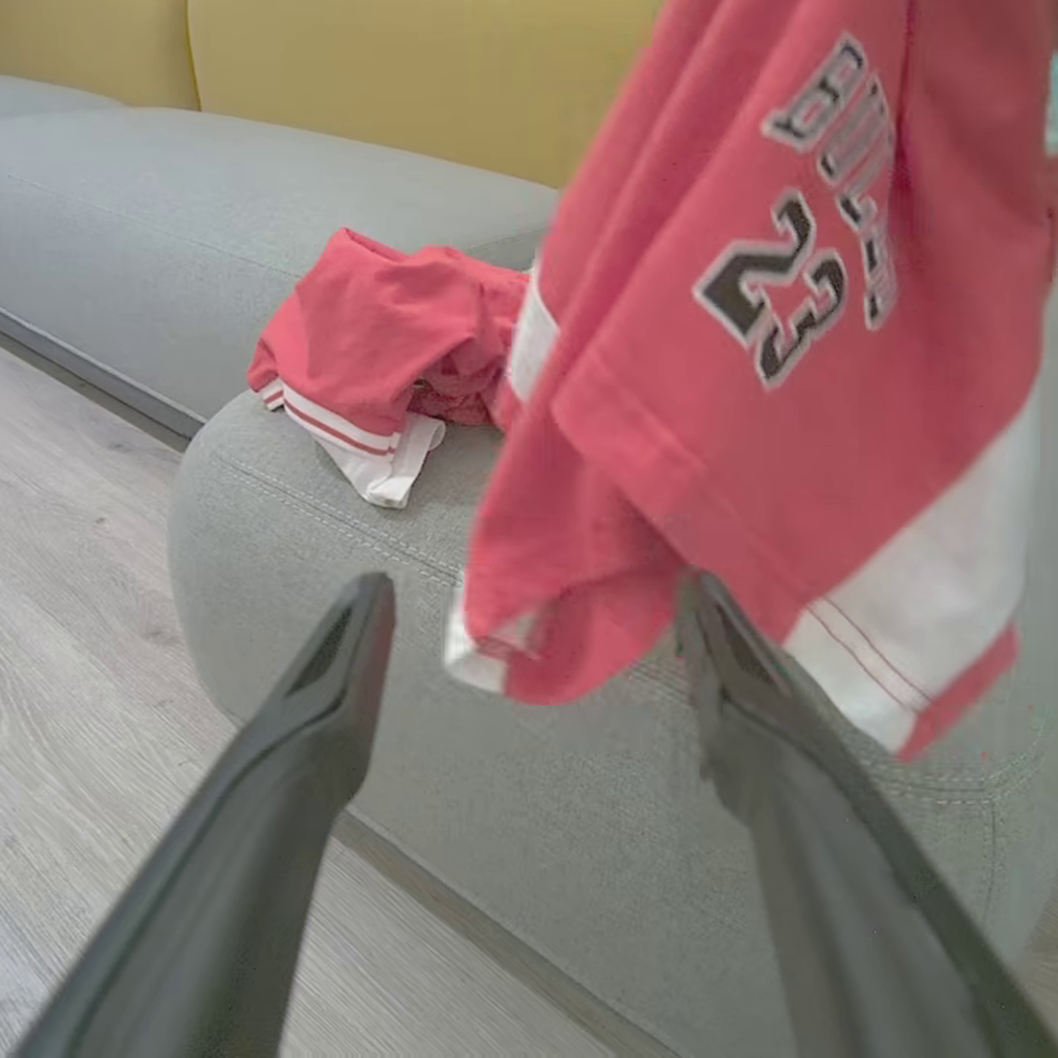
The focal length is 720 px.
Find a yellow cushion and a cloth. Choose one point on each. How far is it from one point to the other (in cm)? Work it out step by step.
Yellow cushion: pixel (470, 83), depth ≈ 116.6 cm
Cloth: pixel (378, 362), depth ≈ 37.1 cm
Gap in the image plane ≈ 61.8 cm
Depth gap = 116.6 − 37.1 = 79.5 cm
Total distance = √(gap in the image plane² + depth gap²) = √(61.8² + 79.5²) = 100.7 cm
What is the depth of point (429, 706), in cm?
38.9
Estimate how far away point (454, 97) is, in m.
1.195
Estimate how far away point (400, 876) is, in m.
0.583
